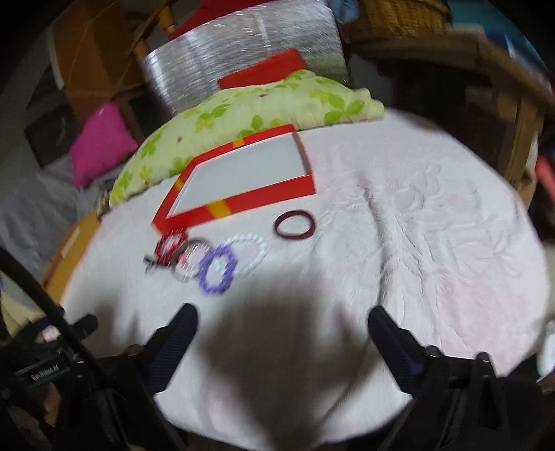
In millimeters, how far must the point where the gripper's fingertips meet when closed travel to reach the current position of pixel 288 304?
65

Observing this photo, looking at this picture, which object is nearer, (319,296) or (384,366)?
(384,366)

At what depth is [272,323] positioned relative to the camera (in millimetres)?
184

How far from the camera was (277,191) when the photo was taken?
278mm

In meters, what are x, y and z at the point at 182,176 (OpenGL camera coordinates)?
(-0.220, 0.153, -0.425)

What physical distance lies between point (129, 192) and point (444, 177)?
31.80 inches

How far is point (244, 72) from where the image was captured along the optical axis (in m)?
0.73

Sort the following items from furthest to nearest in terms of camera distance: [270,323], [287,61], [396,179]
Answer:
[287,61] → [396,179] → [270,323]

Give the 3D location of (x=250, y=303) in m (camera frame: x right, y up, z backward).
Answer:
(-0.029, -0.057, -0.202)

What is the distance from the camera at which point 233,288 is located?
0.715 feet

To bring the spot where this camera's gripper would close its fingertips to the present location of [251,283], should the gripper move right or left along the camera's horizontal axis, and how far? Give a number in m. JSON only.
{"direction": "left", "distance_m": 0.032}

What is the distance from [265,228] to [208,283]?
0.10 metres

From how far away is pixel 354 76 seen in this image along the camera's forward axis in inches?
29.10

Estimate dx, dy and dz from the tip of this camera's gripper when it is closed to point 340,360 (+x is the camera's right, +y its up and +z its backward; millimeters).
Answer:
(47, -58, -21)

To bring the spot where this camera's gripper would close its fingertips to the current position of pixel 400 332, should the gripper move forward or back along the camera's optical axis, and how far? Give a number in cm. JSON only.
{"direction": "back", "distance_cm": 5.2}

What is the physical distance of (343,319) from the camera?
0.557 ft

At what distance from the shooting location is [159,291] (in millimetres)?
248

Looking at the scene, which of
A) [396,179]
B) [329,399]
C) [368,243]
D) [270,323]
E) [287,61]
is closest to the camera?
[329,399]

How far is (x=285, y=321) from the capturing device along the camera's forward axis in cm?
18.2

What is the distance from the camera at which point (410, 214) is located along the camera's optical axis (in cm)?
21.9

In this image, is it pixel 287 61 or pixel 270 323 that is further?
pixel 287 61

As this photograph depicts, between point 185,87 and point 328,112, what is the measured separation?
87.8cm

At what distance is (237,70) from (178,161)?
670mm

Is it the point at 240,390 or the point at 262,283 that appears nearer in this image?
the point at 240,390

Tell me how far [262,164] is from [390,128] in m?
0.31

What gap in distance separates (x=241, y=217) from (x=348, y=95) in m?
0.42

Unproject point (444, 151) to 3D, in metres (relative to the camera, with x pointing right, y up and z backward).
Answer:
(0.316, 0.180, -0.293)
